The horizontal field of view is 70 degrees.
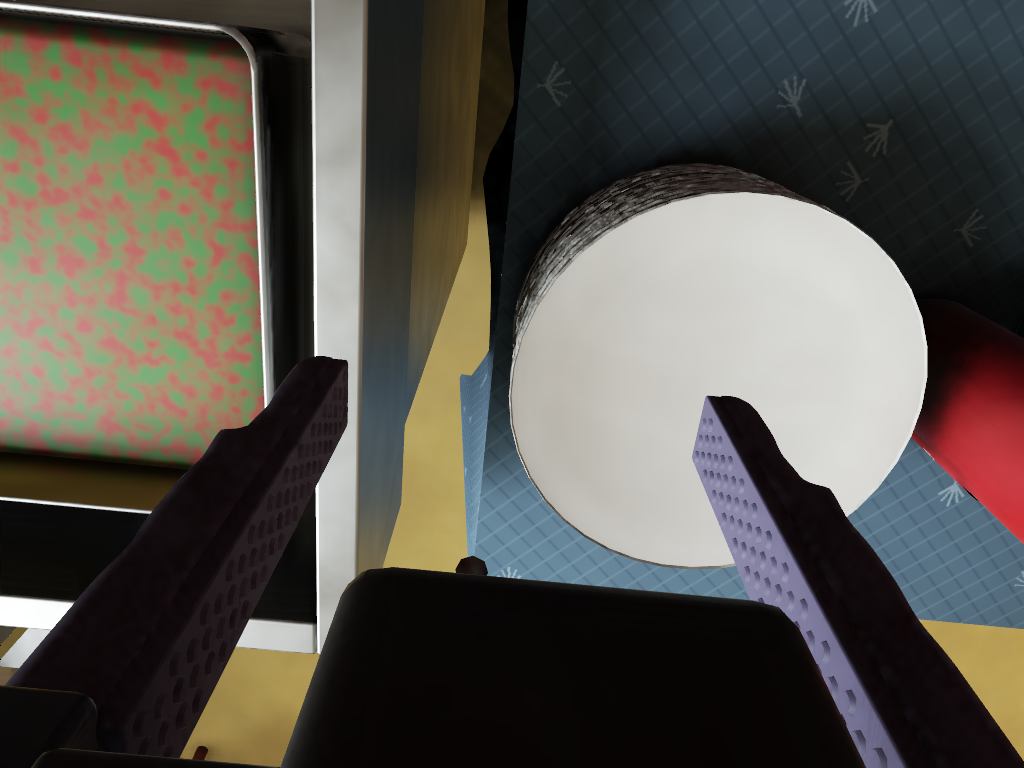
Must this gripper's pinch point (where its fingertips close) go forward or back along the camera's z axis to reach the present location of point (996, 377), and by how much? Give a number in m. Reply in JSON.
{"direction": "forward", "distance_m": 0.168}

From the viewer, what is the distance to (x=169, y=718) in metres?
0.084

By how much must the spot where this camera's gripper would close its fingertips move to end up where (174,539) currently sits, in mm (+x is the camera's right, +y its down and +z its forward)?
(-49, 15, -69)

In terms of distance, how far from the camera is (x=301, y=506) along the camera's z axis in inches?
5.32

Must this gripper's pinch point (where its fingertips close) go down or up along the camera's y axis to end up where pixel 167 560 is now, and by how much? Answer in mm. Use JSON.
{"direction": "down", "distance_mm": 17}

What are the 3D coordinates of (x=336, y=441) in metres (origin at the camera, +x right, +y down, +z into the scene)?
(-0.039, 0.013, 0.160)

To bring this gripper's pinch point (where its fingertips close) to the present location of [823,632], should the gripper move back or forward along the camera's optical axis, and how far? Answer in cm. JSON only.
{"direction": "back", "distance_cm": 7.0}

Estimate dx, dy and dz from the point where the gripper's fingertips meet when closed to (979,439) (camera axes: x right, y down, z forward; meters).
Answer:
(0.207, 0.019, 0.158)

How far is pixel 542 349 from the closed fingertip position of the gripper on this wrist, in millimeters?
172

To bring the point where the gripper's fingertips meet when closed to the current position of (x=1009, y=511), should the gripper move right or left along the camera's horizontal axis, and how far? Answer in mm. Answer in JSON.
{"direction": "right", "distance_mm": 207}

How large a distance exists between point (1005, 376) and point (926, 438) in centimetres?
5.2

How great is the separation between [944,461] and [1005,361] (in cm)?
5.5

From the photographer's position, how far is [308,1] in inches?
13.85

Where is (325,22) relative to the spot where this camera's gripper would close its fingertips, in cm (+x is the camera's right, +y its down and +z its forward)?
(-6.6, -12.9, 7.9)

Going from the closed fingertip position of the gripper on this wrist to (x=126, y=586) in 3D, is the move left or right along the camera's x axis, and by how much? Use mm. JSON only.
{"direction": "left", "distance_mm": 50}

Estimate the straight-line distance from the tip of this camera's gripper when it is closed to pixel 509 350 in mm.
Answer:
287

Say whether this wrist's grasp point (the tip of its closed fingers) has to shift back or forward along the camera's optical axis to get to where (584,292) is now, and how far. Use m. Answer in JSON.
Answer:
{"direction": "forward", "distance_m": 0.160}

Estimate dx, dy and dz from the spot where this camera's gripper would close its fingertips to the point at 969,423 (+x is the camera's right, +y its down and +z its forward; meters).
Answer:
(0.208, 0.012, 0.166)

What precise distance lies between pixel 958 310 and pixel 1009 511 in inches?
5.56

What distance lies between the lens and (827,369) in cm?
34.7
